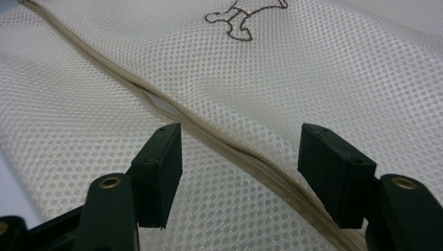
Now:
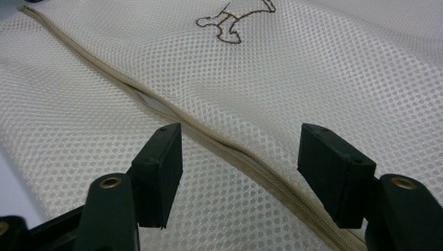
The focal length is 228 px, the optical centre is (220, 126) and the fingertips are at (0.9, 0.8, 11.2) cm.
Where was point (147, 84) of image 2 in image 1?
[154, 83]
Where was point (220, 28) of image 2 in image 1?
[231, 25]
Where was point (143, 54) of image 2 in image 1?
[150, 51]
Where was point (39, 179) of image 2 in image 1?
[39, 184]
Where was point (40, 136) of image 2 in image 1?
[41, 138]
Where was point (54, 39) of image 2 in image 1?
[56, 33]
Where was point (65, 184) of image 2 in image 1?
[67, 190]
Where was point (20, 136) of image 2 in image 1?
[20, 137]
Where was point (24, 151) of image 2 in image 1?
[24, 153]
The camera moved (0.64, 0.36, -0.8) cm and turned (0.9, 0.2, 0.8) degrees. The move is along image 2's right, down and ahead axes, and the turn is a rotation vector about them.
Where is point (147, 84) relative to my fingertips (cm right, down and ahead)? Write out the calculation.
Same point in image 1: (154, 83)
Lens distortion: small
With the camera's turn undone = (154, 83) rotated by (-0.9, -0.2, -0.8) degrees = (153, 88)
Parallax in x = 153 - 147 = 6 px, too small to triangulate
Depth by eye ≈ 16.9 cm
Right of the camera = (x - centre x) * depth / focal length = (147 - 220) * 16.9 / 228 = -5.4 cm
Down from the camera = (y - centre y) * depth / focal length = (84 - 126) * 16.9 / 228 = -3.1 cm
From the fingertips = (right, down, depth) - fingertips = (-5.4, -3.1, 16.9) - (0.9, 0.8, 11.2) = (-6.3, -3.9, 5.7) cm
Would the fingertips close on that exact spot? no
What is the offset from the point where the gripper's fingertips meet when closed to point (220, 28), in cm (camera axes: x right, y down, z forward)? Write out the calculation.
Same point in image 1: (231, 25)
Lens distortion: small
With the camera's turn undone = (231, 25) rotated by (-0.9, -0.2, -0.8) degrees = (229, 29)
Parallax in x = 229 - 220 = 9 px, too small to triangulate
Depth by eye ≈ 19.1 cm
Right of the camera = (x - centre x) * depth / focal length = (220 - 220) * 19.1 / 228 = 0.0 cm
Down from the camera = (y - centre y) * depth / focal length = (28 - 126) * 19.1 / 228 = -8.2 cm
From the fingertips = (right, down, depth) - fingertips = (0.0, -8.2, 19.1) - (0.9, 0.8, 11.2) = (-0.9, -9.0, 7.9) cm
Would the fingertips close on that exact spot? no
